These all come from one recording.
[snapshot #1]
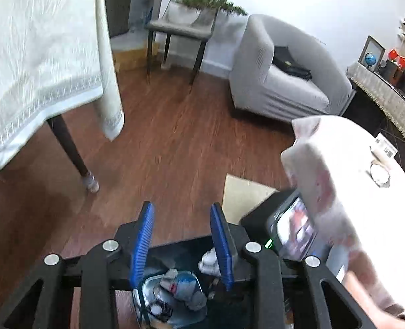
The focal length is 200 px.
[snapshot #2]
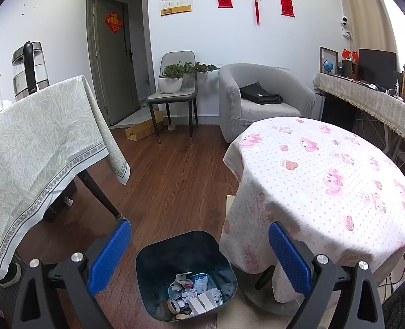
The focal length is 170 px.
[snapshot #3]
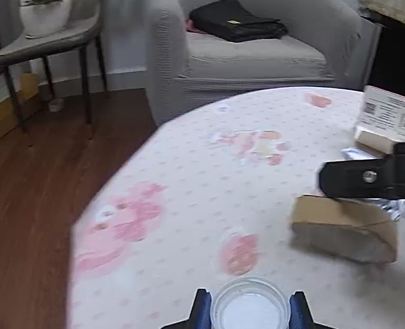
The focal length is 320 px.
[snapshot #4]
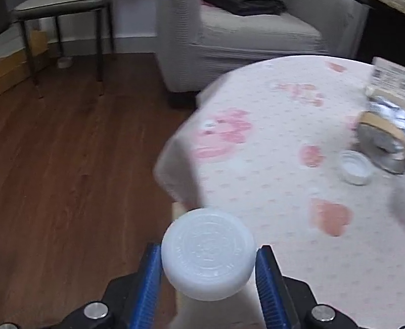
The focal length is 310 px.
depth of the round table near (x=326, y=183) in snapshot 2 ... 23.1 centimeters
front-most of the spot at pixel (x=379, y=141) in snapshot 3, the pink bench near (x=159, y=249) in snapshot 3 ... the pink bench near (x=159, y=249) in snapshot 3
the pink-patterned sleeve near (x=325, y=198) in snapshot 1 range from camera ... 24.8 centimeters
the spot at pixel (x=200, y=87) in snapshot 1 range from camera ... 143.7 centimeters
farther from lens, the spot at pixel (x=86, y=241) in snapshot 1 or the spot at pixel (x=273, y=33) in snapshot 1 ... the spot at pixel (x=273, y=33) in snapshot 1
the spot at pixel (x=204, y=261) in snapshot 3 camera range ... 16.4 centimeters
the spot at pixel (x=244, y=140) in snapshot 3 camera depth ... 25.8 centimeters
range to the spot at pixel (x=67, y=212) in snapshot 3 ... 93.5 centimeters
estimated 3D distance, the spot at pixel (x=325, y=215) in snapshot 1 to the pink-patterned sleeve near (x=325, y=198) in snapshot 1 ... 2.8 centimeters
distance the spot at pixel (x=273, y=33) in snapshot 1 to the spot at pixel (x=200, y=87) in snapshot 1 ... 70.5 centimeters
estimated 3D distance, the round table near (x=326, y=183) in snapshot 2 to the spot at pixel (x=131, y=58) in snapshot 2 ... 305.6 centimeters
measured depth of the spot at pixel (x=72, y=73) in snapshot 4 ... 144.5 centimeters
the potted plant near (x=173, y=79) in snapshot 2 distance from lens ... 132.1 centimeters
